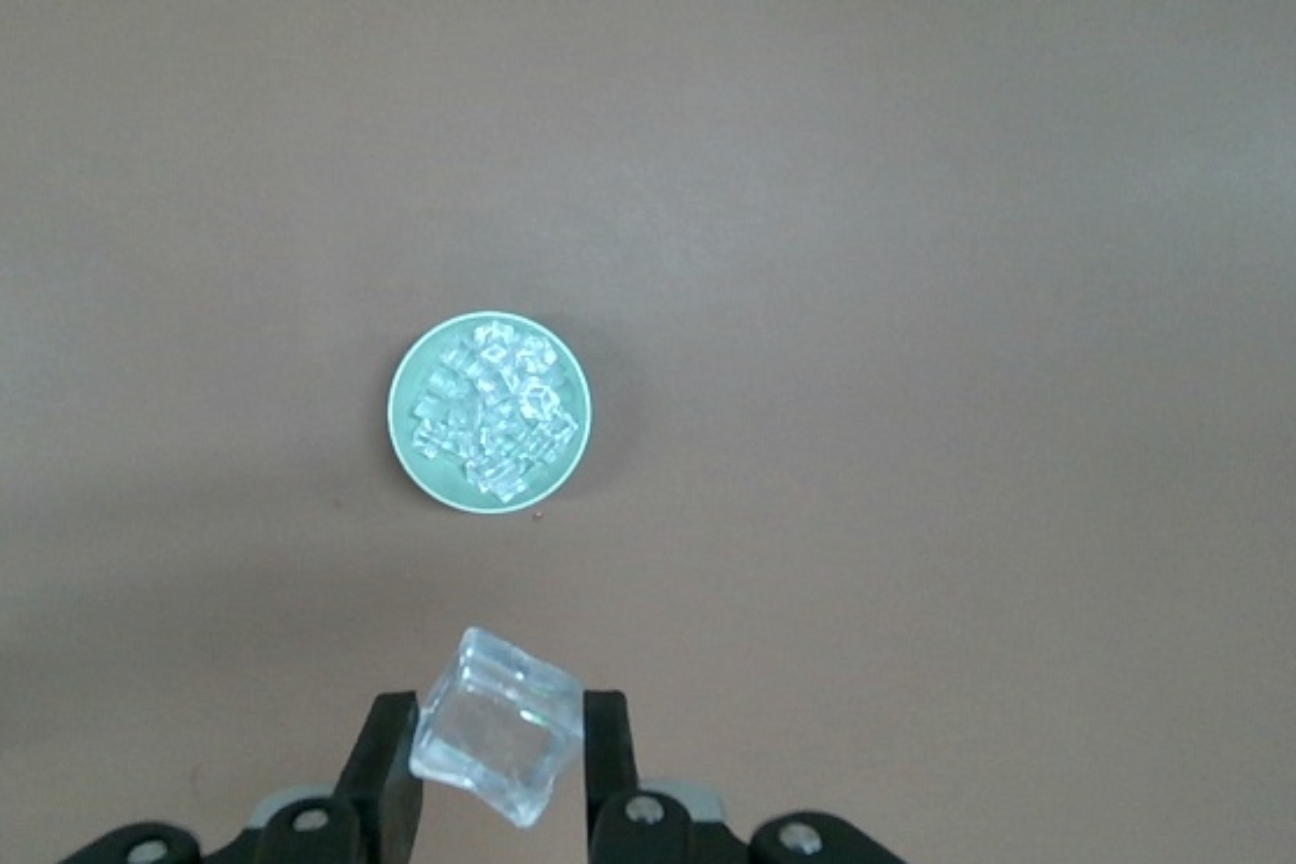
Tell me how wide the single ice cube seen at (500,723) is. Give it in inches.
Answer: Best guess: 1.2 in.
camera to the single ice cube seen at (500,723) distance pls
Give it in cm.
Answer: Maybe 17.0 cm.
